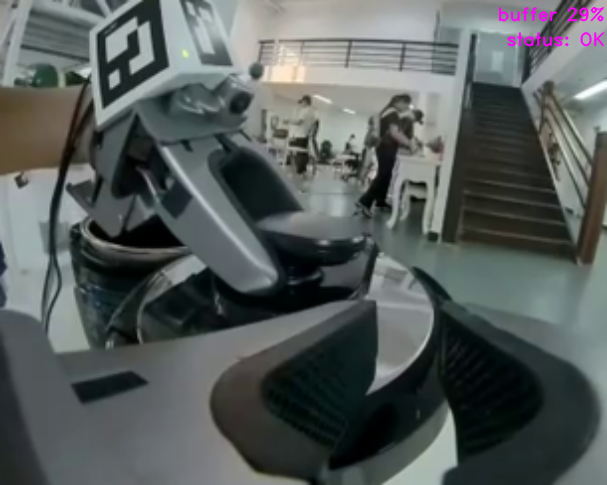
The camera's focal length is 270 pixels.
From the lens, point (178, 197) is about 0.5 ft away.
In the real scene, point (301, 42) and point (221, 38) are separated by 26.5 ft, point to point.
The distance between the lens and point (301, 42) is 20.8 ft.
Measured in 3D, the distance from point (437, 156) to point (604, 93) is 12.4 ft.
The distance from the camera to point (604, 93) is 6.9 ft.
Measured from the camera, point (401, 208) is 9.6 ft away.
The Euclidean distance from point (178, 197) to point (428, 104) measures 20.4 ft.
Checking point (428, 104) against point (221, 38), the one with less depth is point (221, 38).
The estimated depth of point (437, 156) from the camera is 7.7 ft.
